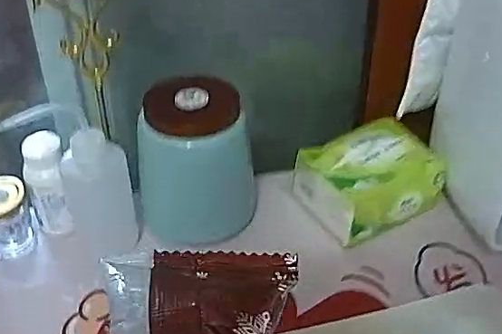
1. Moving straight at a fixed speed, which of the dark snack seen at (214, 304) or the green packet seen at (374, 177) would take the camera fewer seconds to touch?
The dark snack
2. One person says the dark snack is left of the green packet seen at (374, 177) in the camera view; another says right. Which word did the mistaken person use: right or left?
Right
3. Is it accurate to tell a viewer of this photo that the dark snack sits on the right side of the green packet seen at (374, 177)?
No
4. If a torch held at the camera lights two identical objects, which ends up lit more weakly, the dark snack or the green packet seen at (374, 177)?
The green packet
